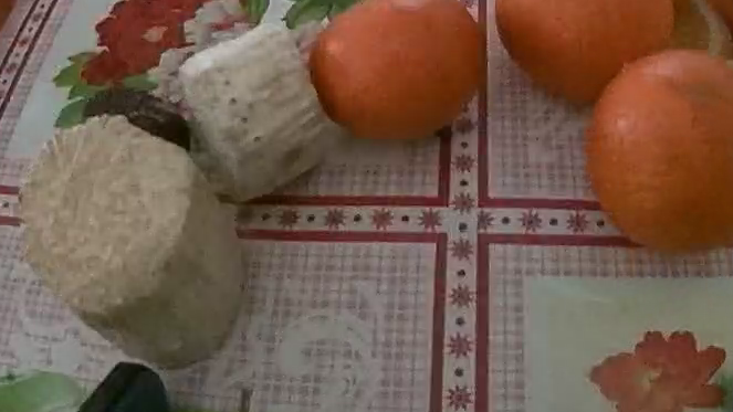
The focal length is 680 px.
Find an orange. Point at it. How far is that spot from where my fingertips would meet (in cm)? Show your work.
Where the fingertips would meet: at (449, 349), depth ≈ 13.1 cm
Orange: at (683, 157), depth ≈ 10.6 cm
Forward = object depth − fingertip depth = 10.6 − 13.1 = -2.5 cm
Right of the fingertips ≈ 3.8 cm
Down from the fingertips ≈ -3.7 cm
Distance = √(forward² + right² + down²) = √((-2.5)² + 3.8² + (-3.7)²) = 5.9 cm
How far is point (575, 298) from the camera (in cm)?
12.2
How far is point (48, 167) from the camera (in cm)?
10.3
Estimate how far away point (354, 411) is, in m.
0.11
